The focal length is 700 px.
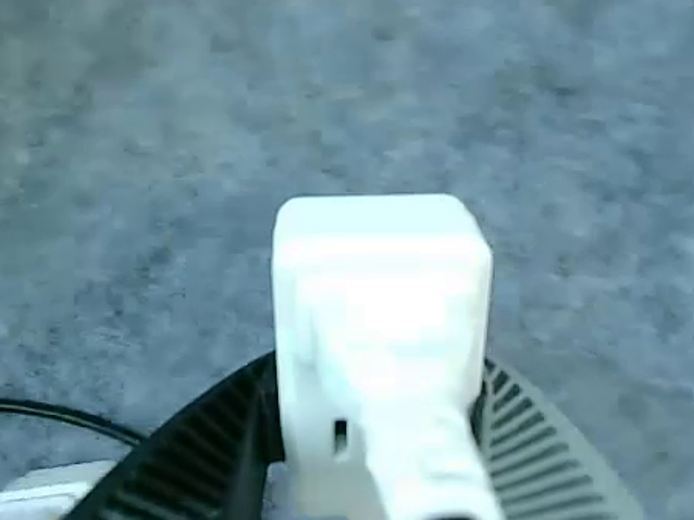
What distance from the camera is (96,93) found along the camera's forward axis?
0.166m

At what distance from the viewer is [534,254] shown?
161 millimetres

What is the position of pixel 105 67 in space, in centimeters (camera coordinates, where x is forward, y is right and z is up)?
(16.4, -5.6, 4.5)

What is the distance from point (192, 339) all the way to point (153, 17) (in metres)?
0.077

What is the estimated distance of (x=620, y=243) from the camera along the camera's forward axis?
0.158 m

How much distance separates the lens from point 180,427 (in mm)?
104

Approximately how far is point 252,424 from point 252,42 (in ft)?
0.294

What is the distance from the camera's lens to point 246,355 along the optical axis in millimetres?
176

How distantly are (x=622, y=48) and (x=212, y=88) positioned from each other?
0.295 ft

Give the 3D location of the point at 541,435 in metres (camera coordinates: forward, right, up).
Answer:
(0.103, 0.029, -0.026)

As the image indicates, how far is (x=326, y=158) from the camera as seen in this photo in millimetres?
162

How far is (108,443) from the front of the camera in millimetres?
187

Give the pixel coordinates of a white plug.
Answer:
(382,325)

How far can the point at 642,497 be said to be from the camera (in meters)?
0.171

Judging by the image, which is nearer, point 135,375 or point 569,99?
point 569,99

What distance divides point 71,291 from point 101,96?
5.0 centimetres

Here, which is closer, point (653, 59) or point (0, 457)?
point (653, 59)

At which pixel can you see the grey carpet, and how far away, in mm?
(84, 93), 166 mm
